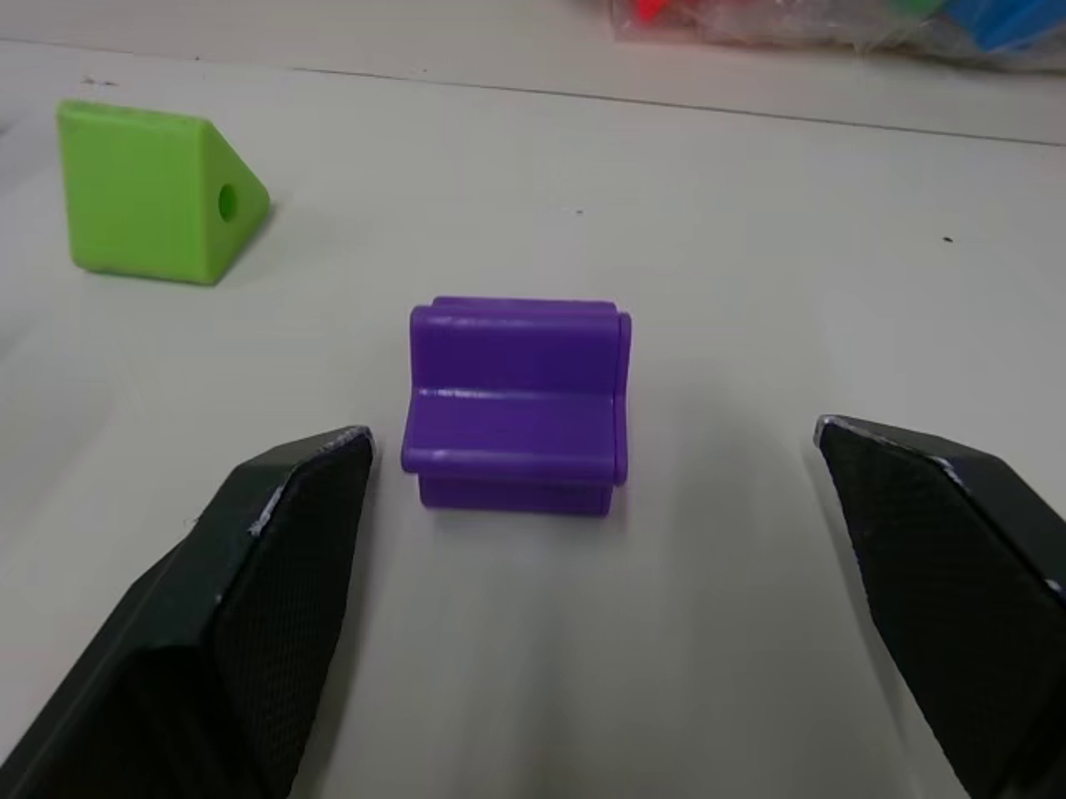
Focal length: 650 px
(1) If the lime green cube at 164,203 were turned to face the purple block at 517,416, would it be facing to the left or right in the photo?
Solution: right
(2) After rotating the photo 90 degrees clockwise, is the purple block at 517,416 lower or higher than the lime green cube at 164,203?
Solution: lower
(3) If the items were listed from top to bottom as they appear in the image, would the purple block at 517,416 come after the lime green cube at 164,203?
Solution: yes
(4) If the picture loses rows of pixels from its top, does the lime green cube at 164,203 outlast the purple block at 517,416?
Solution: no
